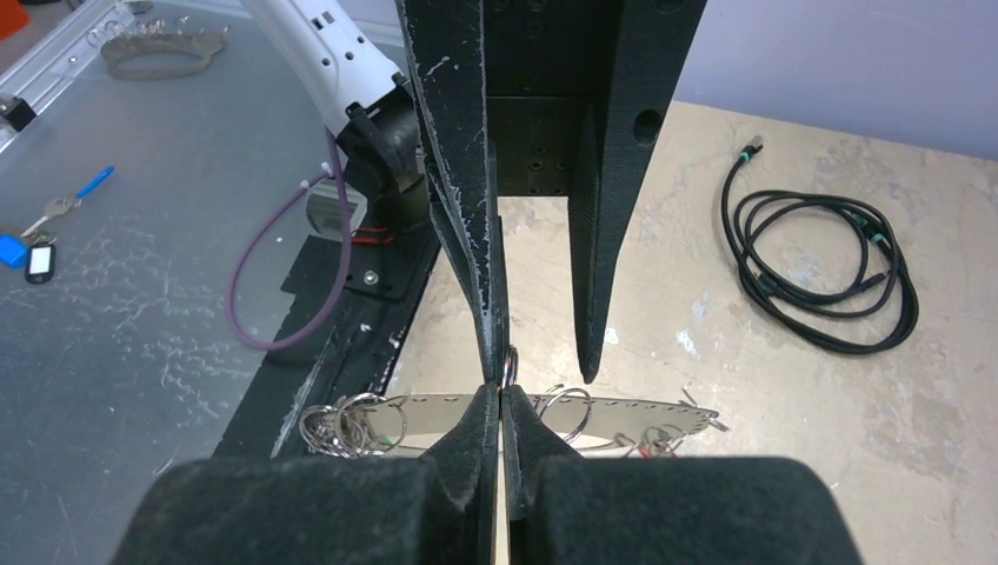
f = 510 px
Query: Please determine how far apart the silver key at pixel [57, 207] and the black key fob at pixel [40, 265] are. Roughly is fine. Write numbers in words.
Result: Eight centimetres.
